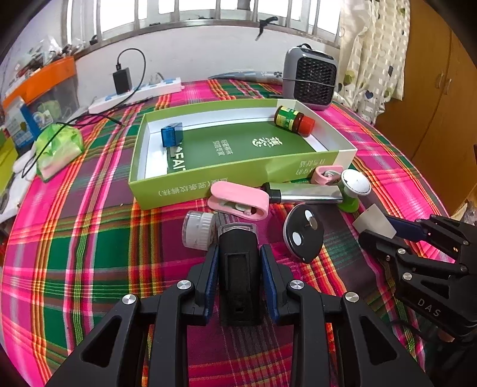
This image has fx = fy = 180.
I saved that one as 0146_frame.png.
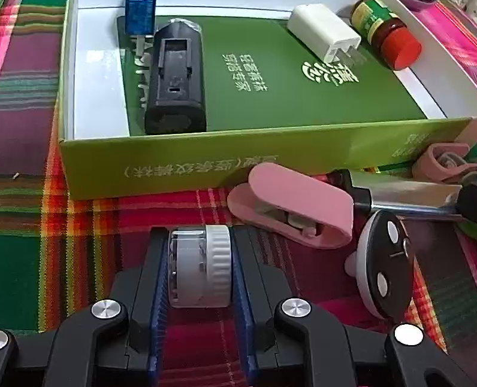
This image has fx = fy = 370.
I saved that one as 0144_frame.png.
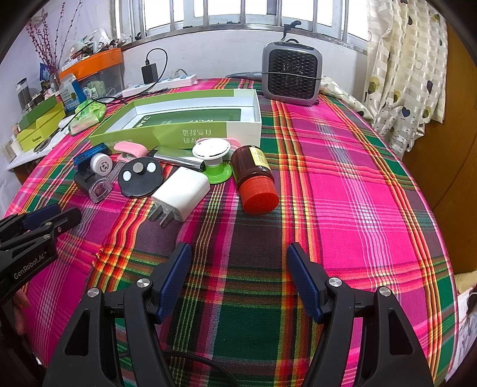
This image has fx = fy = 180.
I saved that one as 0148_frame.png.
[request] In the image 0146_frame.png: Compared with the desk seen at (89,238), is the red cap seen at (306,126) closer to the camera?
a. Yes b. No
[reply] b.
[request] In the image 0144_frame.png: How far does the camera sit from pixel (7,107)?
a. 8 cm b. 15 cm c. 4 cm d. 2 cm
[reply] b.
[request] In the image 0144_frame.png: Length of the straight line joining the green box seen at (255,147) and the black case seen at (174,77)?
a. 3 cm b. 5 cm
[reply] b.
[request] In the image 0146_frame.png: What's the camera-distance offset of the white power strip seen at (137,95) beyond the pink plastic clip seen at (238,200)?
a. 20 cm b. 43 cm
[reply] a.
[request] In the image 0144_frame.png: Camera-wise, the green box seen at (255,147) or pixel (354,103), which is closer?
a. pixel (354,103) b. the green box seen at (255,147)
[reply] b.
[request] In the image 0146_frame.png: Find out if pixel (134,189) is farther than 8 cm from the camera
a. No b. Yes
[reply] b.
